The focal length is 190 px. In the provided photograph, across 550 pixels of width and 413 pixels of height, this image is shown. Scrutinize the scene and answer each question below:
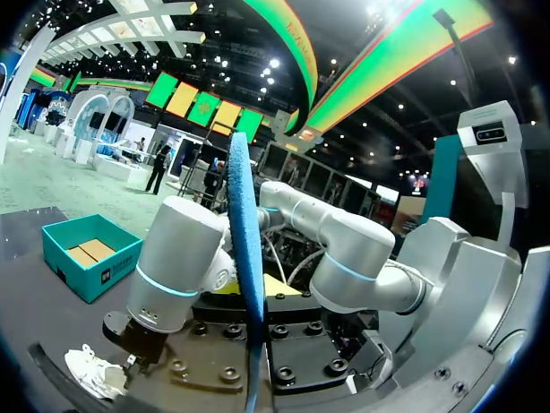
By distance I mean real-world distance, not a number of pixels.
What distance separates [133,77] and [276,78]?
606.0 cm

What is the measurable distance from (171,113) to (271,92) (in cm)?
374.9

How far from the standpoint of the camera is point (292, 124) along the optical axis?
659.3cm

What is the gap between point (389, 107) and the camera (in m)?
4.379

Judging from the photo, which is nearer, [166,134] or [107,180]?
[107,180]

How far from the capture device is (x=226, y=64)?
485.8 cm

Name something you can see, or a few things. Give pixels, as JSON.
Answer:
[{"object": "insole", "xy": [245, 262]}]

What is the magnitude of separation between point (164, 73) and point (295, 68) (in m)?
4.967

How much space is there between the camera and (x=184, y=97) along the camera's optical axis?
5649 mm

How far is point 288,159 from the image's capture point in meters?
2.296

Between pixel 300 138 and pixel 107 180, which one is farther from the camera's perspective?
pixel 300 138

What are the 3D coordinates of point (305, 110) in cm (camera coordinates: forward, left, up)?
(562.2, -101.5, 313.7)

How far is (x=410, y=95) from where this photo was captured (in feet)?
11.248

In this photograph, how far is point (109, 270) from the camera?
0.427 meters

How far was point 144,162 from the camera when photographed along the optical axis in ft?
16.247

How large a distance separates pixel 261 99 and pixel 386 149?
5.219 m

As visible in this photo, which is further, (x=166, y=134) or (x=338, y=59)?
(x=166, y=134)

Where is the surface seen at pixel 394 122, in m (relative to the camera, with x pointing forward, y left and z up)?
(4.818, -3.917, 2.703)
